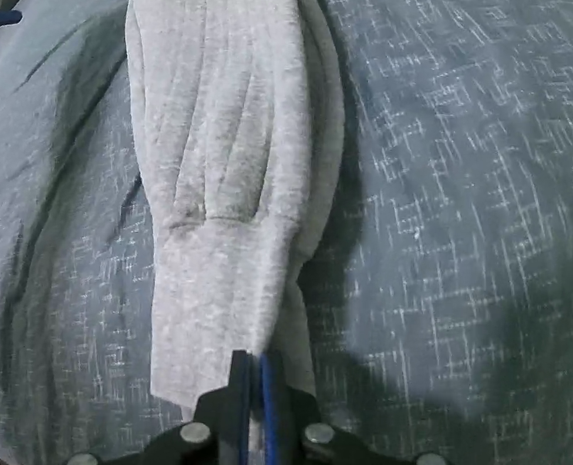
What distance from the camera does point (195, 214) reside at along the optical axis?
0.167 m

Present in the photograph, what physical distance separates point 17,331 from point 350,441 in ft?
1.066

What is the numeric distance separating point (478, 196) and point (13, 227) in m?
0.403

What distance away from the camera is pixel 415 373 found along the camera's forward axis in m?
0.133

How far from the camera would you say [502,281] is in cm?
12.7

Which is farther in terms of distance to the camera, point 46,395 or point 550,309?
point 46,395

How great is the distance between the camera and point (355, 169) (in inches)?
6.60

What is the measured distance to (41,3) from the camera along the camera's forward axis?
538mm

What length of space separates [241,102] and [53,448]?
0.286 meters

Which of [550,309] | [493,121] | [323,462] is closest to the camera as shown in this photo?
[323,462]

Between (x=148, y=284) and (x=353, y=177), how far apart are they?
0.427 ft

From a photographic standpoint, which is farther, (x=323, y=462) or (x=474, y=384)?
(x=474, y=384)

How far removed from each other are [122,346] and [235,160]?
13.3 cm

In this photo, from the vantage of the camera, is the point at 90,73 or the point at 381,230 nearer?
the point at 381,230

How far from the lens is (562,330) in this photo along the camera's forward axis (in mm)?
110

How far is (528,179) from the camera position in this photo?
0.131 m

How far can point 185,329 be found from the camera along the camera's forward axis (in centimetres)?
14.8

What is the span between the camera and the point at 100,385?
0.653 feet

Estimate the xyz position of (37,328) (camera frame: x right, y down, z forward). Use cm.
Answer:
(-20.9, 7.7, 24.6)

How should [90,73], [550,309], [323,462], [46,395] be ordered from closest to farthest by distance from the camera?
[323,462] → [550,309] → [46,395] → [90,73]

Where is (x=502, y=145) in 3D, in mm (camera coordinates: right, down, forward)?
(98, -41, 140)

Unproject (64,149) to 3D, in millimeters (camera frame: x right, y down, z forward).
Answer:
(-208, -85, 293)

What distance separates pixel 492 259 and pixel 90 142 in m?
0.305
